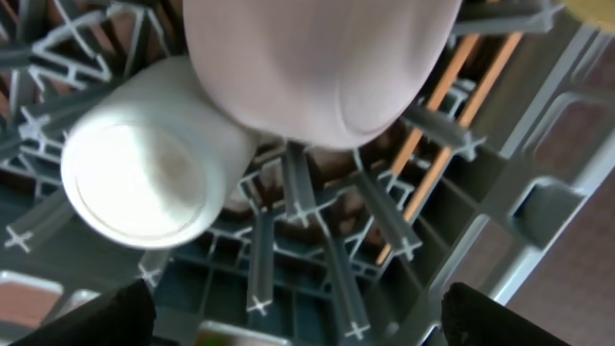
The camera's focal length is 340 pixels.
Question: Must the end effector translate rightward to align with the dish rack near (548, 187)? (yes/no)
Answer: yes

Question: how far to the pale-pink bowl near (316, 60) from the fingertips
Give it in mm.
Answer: Around 67 millimetres, I'd say.

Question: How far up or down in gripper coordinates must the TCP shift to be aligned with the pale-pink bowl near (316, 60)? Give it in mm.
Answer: The gripper should go 59 millimetres up.

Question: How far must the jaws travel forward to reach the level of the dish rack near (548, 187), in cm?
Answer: Looks like 7.0 centimetres.

